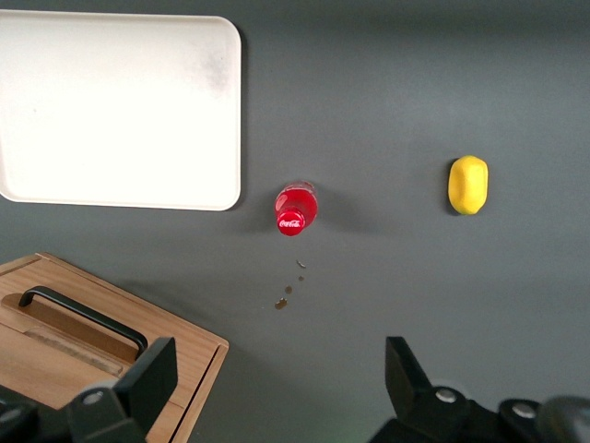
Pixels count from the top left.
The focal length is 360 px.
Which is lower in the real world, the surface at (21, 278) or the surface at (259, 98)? the surface at (259, 98)
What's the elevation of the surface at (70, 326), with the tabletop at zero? ~131 millimetres
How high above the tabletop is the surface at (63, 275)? ~37 millimetres
